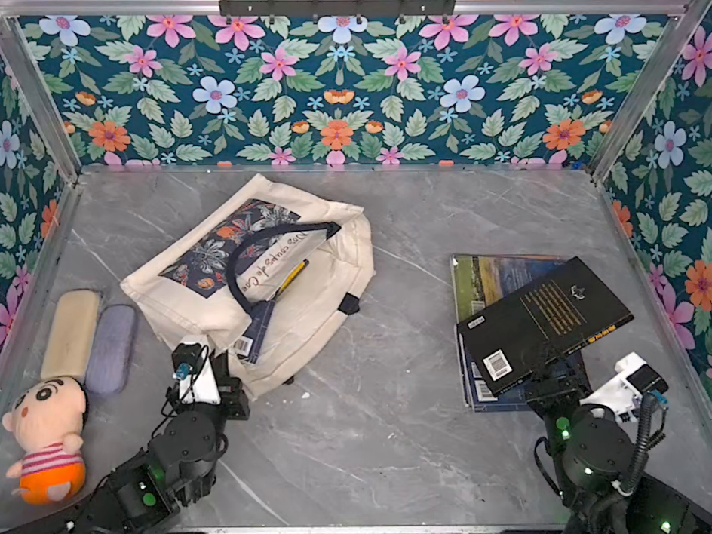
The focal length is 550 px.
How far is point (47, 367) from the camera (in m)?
0.89
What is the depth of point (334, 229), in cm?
88.4
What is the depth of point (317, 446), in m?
0.85
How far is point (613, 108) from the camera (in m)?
1.15
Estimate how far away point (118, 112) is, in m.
1.14
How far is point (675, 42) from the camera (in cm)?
98.8
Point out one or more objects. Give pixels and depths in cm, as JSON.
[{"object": "purple fabric glasses case", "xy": [115, 329], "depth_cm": 94.7}, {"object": "beige glasses case", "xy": [68, 347], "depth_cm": 91.3}]
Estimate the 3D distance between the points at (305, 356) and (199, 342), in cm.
28.8
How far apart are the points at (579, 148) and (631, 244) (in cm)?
23.6
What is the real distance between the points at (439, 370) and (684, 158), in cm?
59.7
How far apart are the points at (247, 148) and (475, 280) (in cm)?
55.9
